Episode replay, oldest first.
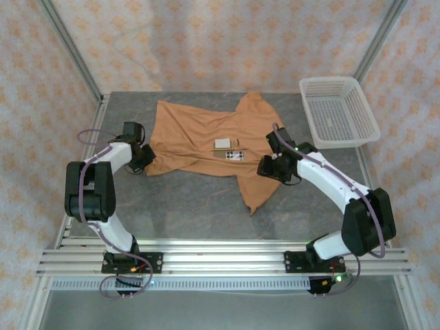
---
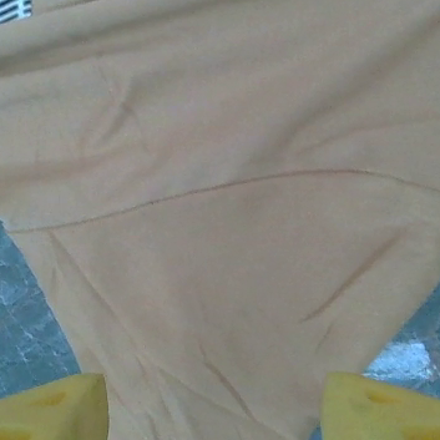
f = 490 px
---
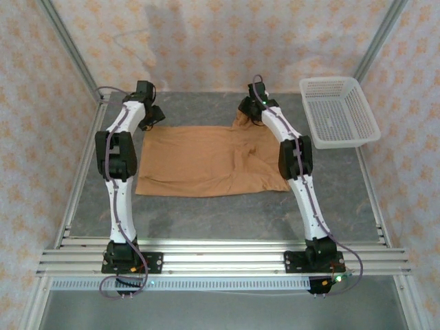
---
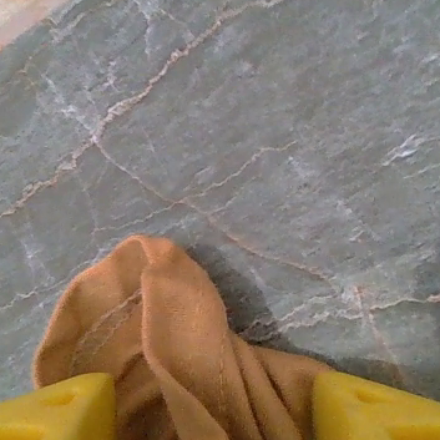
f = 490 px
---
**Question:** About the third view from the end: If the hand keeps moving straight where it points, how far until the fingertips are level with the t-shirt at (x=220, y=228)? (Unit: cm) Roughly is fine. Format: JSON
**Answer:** {"estimate_cm": 9}

